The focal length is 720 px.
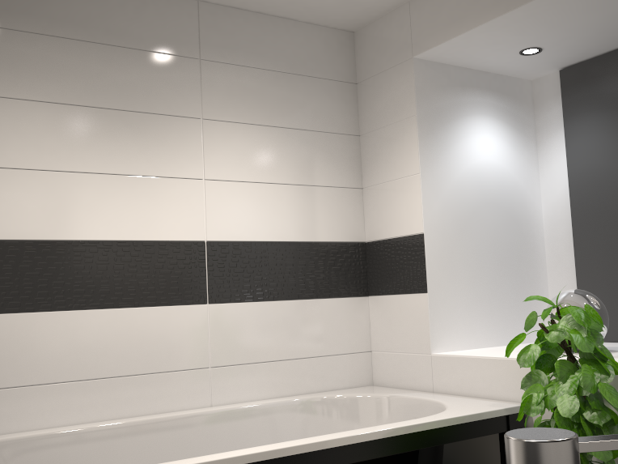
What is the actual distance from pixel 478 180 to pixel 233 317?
54.5 inches

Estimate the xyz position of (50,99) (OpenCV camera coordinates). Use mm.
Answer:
(-1046, -537, 2927)

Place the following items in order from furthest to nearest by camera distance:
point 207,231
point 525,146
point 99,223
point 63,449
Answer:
point 525,146
point 207,231
point 99,223
point 63,449

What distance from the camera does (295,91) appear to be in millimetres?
3571

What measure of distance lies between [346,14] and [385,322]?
1.55 metres

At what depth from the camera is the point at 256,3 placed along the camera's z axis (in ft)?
11.2

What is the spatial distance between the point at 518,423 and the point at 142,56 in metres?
2.20

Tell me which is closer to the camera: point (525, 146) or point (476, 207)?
point (476, 207)

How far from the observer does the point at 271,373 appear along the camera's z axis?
10.9 ft

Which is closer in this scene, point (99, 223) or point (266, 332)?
point (99, 223)

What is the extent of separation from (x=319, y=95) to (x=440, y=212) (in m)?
0.87

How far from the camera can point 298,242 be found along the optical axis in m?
3.49

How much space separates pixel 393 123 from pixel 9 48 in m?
1.75

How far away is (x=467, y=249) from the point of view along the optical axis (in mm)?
3466

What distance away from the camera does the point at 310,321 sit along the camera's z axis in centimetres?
347

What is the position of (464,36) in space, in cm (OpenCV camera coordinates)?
(69, -86, 315)

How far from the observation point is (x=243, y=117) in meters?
3.40

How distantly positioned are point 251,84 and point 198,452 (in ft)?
5.55

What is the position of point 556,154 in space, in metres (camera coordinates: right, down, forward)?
(1.29, -0.41, 3.72)

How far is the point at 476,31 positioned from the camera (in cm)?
310

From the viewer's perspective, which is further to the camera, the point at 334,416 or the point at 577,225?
the point at 577,225

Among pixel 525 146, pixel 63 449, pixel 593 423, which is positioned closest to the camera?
pixel 593 423

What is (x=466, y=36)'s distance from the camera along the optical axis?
124 inches
